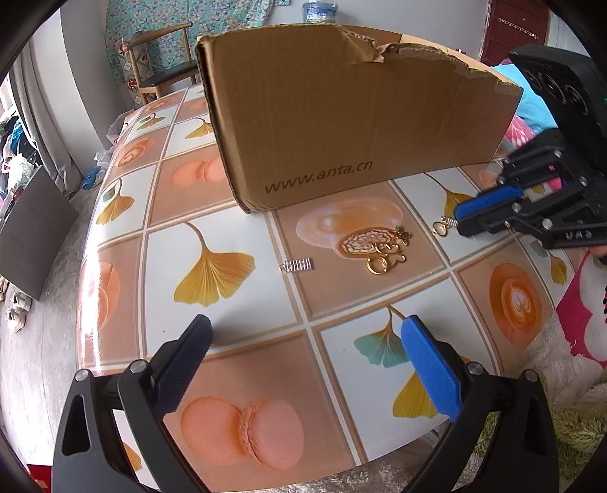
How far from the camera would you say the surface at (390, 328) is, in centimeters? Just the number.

11.1

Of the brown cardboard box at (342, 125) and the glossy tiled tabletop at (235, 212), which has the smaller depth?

brown cardboard box

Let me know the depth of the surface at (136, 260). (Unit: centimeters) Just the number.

13.3

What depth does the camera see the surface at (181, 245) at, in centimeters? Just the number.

13.9

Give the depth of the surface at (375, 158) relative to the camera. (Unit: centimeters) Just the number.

14.4

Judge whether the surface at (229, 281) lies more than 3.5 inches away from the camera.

yes

